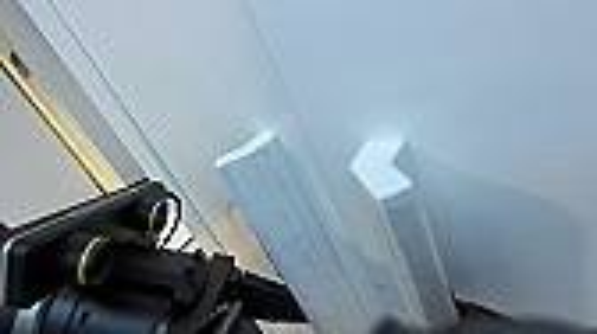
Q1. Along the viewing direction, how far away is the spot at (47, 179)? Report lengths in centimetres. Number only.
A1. 178.9

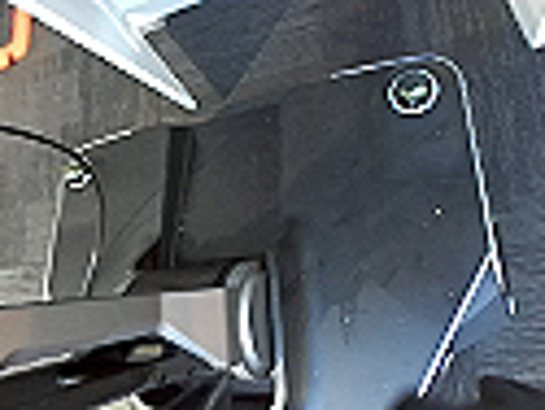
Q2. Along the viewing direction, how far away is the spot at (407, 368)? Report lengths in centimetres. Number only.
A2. 38.1

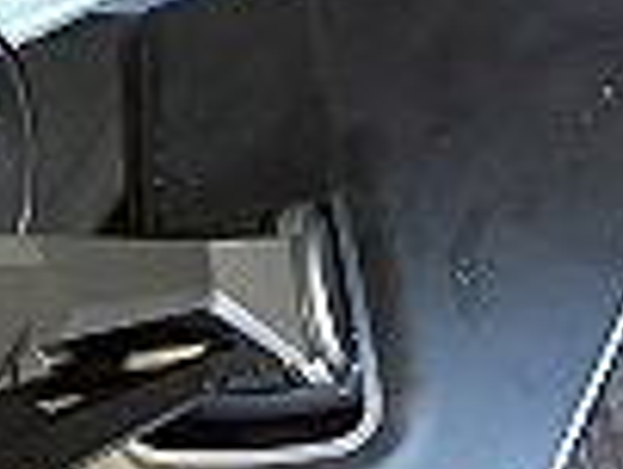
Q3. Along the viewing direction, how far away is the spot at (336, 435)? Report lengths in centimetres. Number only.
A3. 38.3

